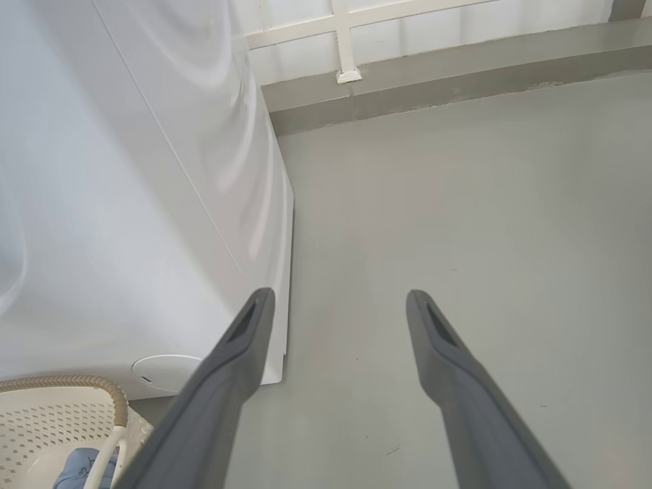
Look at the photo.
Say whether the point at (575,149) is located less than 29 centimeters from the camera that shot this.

no

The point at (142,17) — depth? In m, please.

That's 0.226 meters.

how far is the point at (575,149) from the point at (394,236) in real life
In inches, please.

They're about 16.2 inches apart.

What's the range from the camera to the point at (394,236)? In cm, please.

The camera is 58.2 centimeters from the point at (394,236).

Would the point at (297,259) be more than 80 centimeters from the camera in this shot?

no

